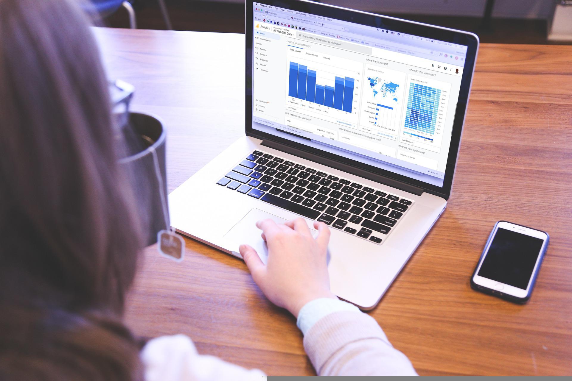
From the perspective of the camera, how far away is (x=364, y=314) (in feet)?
2.02

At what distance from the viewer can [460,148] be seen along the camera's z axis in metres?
0.97

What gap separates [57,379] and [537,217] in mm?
739

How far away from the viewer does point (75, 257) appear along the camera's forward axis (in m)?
0.40

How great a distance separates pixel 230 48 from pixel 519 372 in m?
1.04

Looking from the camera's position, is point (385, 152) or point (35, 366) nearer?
point (35, 366)

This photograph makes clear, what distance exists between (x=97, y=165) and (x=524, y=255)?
24.1 inches

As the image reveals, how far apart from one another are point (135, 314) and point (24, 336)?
1.00ft

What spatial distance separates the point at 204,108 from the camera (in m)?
1.09

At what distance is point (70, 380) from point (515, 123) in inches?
38.5

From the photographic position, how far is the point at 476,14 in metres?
3.27

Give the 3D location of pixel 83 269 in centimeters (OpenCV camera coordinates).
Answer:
(-17, 7, 41)

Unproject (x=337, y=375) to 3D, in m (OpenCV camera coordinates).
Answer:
(0.06, 0.22, 0.57)

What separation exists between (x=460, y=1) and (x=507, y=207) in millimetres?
2842

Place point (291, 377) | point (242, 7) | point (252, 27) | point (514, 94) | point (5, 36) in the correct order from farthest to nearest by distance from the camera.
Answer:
point (242, 7) → point (514, 94) → point (252, 27) → point (291, 377) → point (5, 36)

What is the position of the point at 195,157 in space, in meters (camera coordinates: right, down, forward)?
(-0.18, -0.07, 0.95)

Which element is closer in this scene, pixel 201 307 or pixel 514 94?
pixel 201 307

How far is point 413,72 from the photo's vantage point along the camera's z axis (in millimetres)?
741

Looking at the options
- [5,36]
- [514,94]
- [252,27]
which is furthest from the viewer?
[514,94]

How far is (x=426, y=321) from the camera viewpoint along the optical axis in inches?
25.3

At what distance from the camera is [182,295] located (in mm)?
689

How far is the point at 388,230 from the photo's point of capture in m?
0.76

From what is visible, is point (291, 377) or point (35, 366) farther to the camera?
point (291, 377)
